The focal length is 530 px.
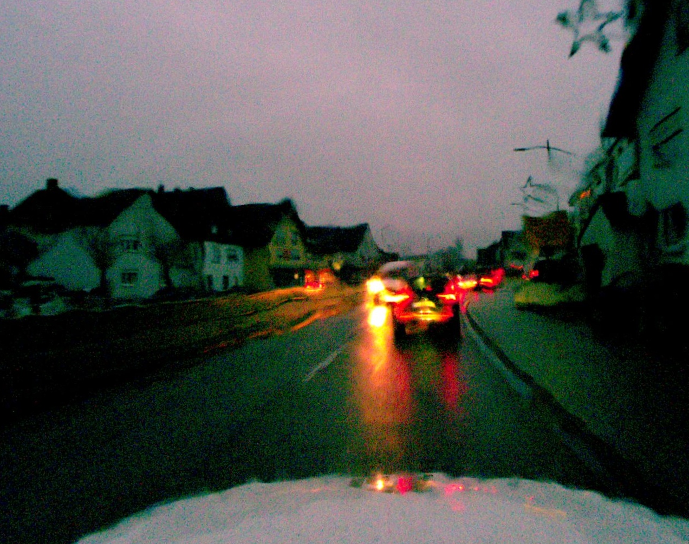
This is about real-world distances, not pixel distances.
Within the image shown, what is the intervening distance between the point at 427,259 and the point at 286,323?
7597 millimetres

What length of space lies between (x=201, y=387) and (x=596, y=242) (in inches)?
635

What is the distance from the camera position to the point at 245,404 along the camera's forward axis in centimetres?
683

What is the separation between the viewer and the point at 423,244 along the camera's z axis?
12944mm

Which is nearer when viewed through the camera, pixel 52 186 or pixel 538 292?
pixel 538 292

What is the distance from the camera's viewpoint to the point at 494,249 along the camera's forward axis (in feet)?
74.0

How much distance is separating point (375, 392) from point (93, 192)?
45.4 meters

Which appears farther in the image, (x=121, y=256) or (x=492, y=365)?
(x=121, y=256)

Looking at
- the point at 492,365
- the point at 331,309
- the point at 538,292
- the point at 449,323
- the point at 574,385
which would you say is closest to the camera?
the point at 574,385

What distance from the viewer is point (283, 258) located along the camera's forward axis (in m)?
71.9

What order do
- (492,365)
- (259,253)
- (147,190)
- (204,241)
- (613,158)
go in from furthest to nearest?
(259,253) → (204,241) → (147,190) → (613,158) → (492,365)

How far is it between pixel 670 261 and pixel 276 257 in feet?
188

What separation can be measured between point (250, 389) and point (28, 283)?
38.4m

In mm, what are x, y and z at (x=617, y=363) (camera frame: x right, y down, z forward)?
(4310, 1429, 7967)

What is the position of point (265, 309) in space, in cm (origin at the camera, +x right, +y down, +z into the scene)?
(-295, 142, 1992)

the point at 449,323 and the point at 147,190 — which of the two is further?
the point at 147,190

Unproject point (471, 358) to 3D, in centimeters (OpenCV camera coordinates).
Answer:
(238, 161, 966)

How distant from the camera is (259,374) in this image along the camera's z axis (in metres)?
8.95

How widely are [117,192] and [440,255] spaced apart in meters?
40.1

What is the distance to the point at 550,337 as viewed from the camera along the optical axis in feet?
37.4

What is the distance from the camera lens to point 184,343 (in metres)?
13.0

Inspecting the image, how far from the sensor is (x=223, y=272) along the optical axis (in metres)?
60.2

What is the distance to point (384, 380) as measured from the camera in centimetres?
792
